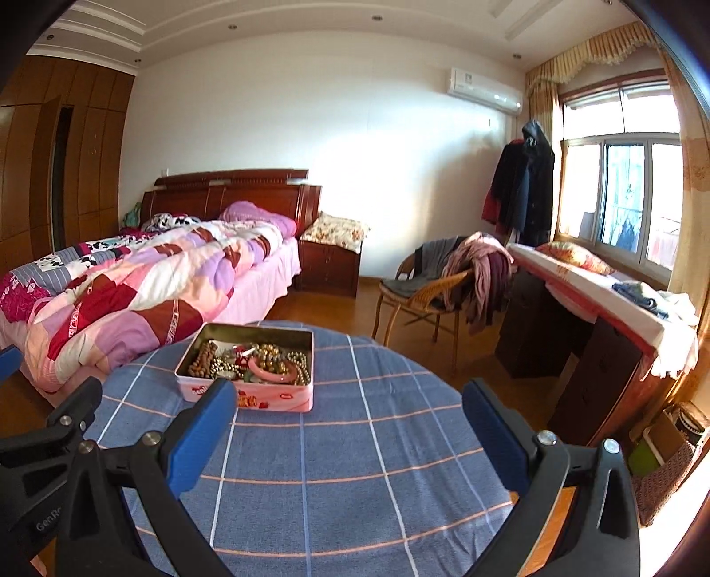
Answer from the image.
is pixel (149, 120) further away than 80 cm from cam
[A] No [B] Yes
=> [B]
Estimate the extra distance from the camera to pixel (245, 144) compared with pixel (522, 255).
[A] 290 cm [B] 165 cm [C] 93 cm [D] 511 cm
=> [C]
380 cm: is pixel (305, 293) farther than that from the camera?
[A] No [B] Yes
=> [A]
